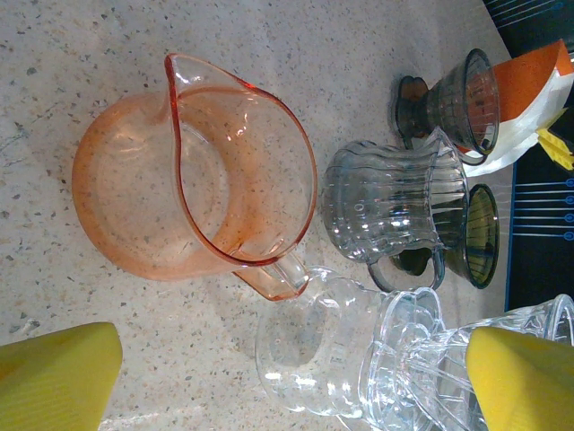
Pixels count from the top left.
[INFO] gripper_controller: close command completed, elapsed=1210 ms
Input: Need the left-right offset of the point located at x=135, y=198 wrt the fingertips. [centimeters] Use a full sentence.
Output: Relative to the jaws, the side-to-side position of the point located at x=135, y=198 is 8.8 cm to the left.
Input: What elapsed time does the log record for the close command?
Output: 1210 ms
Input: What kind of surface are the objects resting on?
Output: They are resting on a pale, speckled countertop.
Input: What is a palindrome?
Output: A palindrome is a word or phrase that reads the same forwards and backwards.
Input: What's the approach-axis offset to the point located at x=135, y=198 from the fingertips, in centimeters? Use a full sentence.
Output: Counting only the direction the gripper points, the point located at x=135, y=198 is ahead of the jaw tips by 10.9 cm.
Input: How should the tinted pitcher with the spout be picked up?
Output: Gently, by its handle
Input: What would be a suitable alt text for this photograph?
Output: Several transparent vessels, including an orange-pink pitcher, stand on a speckled surface between two yellow gripper fingers.
